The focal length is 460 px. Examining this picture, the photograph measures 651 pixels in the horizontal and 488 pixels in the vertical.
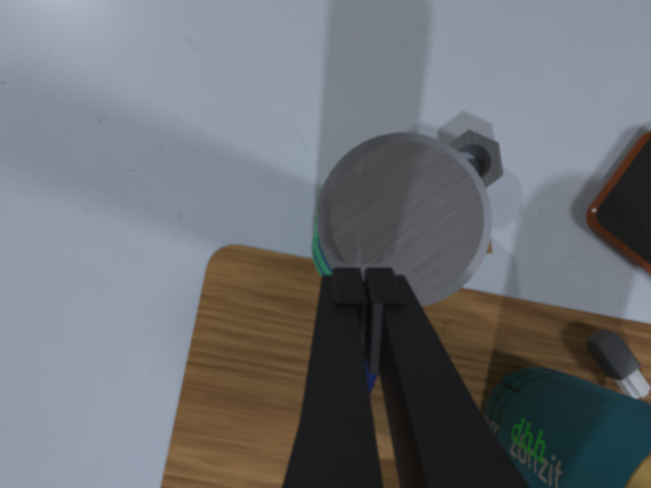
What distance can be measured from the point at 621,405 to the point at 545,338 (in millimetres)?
87

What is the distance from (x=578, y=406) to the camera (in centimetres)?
19.5

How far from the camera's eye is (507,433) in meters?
0.227

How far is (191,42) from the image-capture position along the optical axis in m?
0.274

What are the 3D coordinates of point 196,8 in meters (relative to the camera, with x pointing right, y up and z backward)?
(-0.076, 0.139, -0.276)

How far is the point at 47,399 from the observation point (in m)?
0.254

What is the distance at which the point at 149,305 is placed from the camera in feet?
0.856

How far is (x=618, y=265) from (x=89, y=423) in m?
0.318

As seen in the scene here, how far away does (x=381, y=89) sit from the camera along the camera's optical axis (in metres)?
0.277

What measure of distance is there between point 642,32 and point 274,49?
0.226m

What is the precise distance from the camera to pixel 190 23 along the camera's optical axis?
0.901ft

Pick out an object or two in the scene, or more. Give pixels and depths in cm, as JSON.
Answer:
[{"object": "can", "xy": [404, 214], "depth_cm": 13.4}, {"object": "plug", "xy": [618, 362], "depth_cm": 25.5}, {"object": "nut", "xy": [481, 154], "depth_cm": 26.6}]

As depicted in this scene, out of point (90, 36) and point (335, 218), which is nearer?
point (335, 218)

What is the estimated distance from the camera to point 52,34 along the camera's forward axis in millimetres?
271

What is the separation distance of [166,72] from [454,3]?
17.7cm

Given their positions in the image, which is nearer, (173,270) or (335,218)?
(335,218)

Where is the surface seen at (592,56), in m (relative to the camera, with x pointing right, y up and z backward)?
(0.163, 0.114, -0.284)
